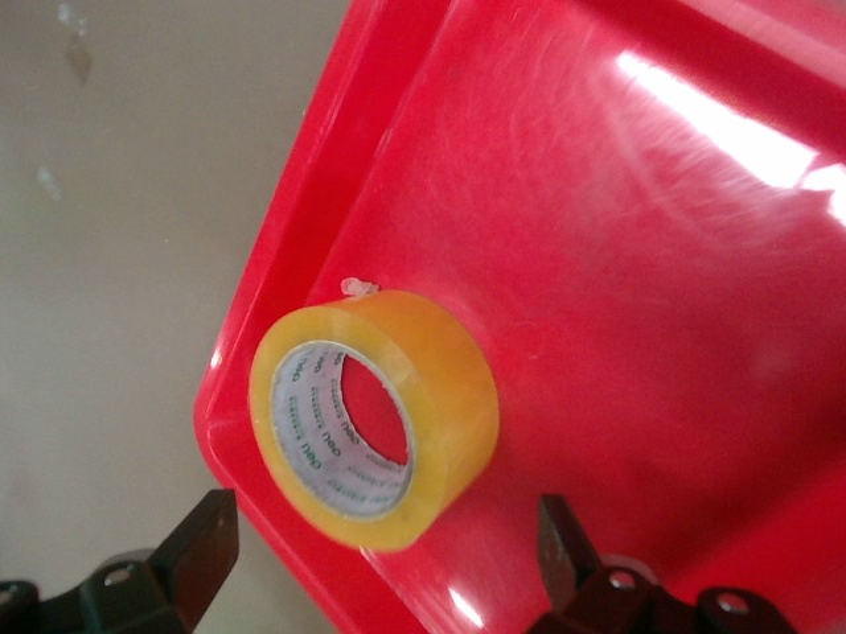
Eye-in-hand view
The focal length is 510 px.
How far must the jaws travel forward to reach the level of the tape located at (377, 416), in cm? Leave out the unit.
11.2
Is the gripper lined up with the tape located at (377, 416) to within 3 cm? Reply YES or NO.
YES
